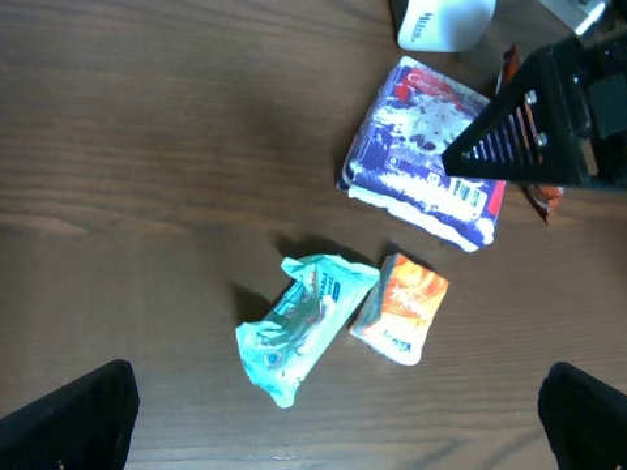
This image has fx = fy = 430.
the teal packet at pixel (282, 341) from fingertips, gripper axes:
4 cm left, 12 cm down, 16 cm forward
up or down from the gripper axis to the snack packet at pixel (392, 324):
down
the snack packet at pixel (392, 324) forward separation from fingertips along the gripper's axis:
19 cm
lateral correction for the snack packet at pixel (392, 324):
4 cm right
